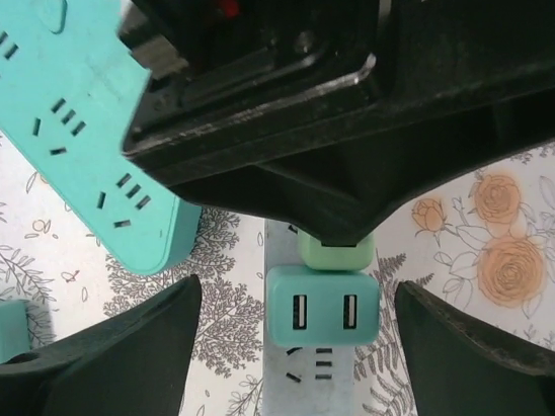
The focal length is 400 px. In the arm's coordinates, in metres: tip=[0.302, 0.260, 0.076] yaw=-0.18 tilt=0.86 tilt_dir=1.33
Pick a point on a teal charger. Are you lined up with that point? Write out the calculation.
Teal charger: at (1, 322)
Where the gripper would land, going straight down: (297, 288)
Gap right in the image: about -0.137 m
Gap up in the image: about -0.022 m
Image right, in the arm's axes = (cos(yaw), sin(yaw)) = (cos(-0.18), sin(-0.18)) = (0.984, -0.179)
Image up, in the arm's axes = (-sin(yaw), cos(yaw)) = (0.179, 0.984)
Move = gap right * image right + gap up * image up = -0.137 * (0.984, -0.179) + (-0.022) * (0.179, 0.984) = (-0.139, 0.003) m
New position = tip + move = (0.302, 0.260) + (-0.139, 0.003) = (0.163, 0.263) m
Length of the move = sqrt((-0.139)^2 + 0.003^2) = 0.139 m
Lined up (within 0.02 m)? 0.139 >= 0.02, so no
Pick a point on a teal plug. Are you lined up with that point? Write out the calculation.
Teal plug: at (316, 309)
Where the gripper would land, going straight down: (297, 288)
Gap right in the image: about 0.006 m
Gap up in the image: about -0.006 m
Image right, in the arm's axes = (cos(yaw), sin(yaw)) = (cos(-0.18), sin(-0.18)) = (0.984, -0.179)
Image up, in the arm's axes = (-sin(yaw), cos(yaw)) = (0.179, 0.984)
Move = gap right * image right + gap up * image up = 0.006 * (0.984, -0.179) + (-0.006) * (0.179, 0.984) = (0.005, -0.007) m
New position = tip + move = (0.302, 0.260) + (0.005, -0.007) = (0.307, 0.253) m
Length of the move = sqrt(0.005^2 + (-0.007)^2) = 0.009 m
Lined up (within 0.02 m)? 0.009 < 0.02, so yes
